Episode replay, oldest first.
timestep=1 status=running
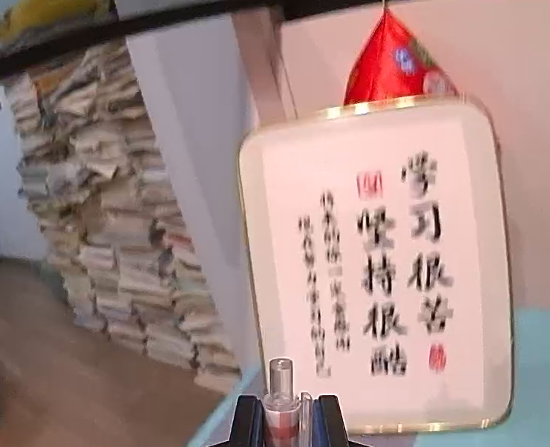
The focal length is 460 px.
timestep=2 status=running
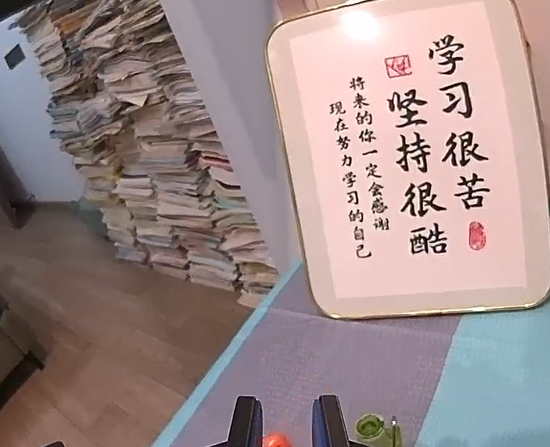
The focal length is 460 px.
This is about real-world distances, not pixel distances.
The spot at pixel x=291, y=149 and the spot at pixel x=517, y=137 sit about 0.17 m from each other.
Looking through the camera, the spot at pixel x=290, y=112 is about 0.35 m away.
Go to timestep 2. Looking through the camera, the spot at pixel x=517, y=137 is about 0.29 m away.
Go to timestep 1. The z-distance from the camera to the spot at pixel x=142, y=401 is 1.20 m.
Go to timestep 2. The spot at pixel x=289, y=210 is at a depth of 0.85 m.
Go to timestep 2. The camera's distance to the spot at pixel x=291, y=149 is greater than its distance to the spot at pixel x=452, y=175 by 0.05 m.
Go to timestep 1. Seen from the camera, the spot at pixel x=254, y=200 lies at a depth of 0.35 m.
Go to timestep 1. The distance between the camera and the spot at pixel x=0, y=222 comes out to 2.57 m.
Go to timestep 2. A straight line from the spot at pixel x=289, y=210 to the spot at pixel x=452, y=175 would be 0.54 m long.
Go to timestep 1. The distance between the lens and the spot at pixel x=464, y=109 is 0.30 m.
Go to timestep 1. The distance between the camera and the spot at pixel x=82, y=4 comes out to 1.18 m.
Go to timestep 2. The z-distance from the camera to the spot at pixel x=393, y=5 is 0.30 m.
